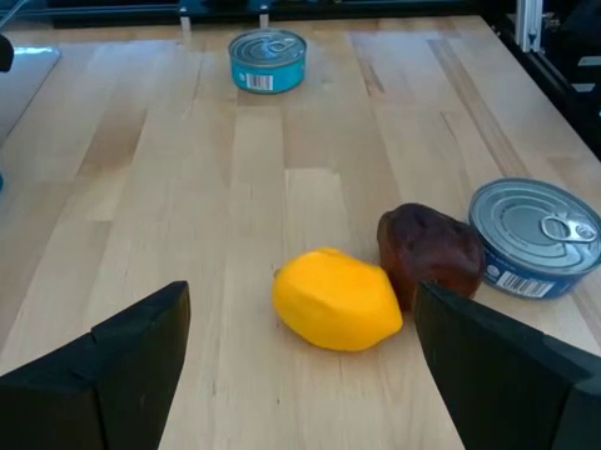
> Give your best guess for how wide the yellow fruit is. Give it in inches. Roughly is fine. Return JSON.
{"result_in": 3}
> Distance between the silver can at (545, 233) and the yellow fruit at (336, 304) please
Give it in inches. Roughly is fine. Return JSON.
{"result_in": 6}
